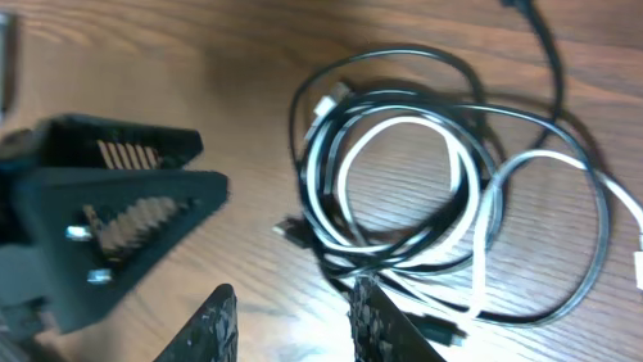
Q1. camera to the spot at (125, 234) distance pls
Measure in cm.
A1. 16.8cm

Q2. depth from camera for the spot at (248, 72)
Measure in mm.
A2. 314mm

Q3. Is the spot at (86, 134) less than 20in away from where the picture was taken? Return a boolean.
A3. True

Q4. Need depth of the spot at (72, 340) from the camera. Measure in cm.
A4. 46.5cm

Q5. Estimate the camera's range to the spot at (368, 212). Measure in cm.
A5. 27.6cm

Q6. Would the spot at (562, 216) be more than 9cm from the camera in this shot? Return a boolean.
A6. True

